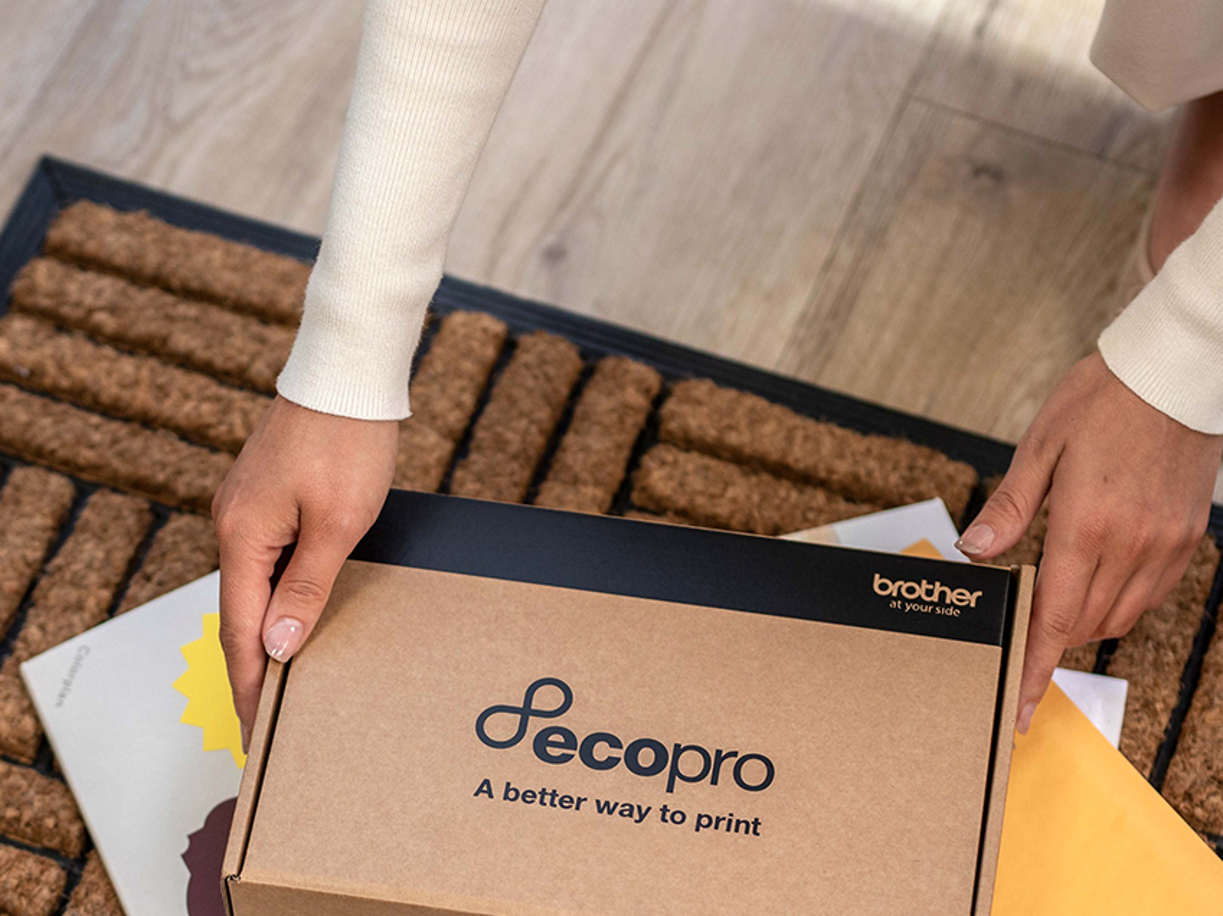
Estimate, in the real 3D scene, the distance from the printed booklet @ [177, 837] to the cardboard box @ [637, 775]. (Unit: mm)
~255 mm
